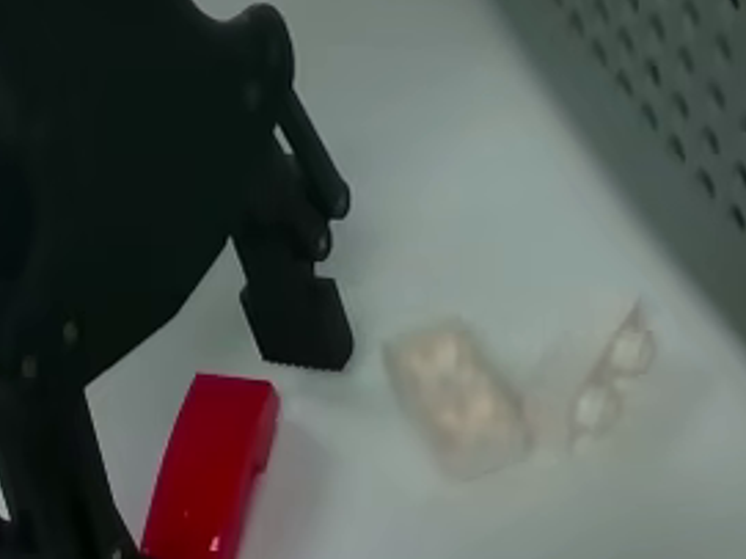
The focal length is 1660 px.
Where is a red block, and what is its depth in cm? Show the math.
Position in the image: (210, 491)
Endpoints: (158, 479), (250, 507)
Size in pixels = √((250 − 158)² + (507 − 479)²) = 96 px
Real size ≈ 1.7 cm
Distance = focal length × real size / size in pixels = 1660 × 1.7 / 96 = 29.4 cm
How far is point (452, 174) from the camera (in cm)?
36.2
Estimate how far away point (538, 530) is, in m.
0.303
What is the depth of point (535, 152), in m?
0.362
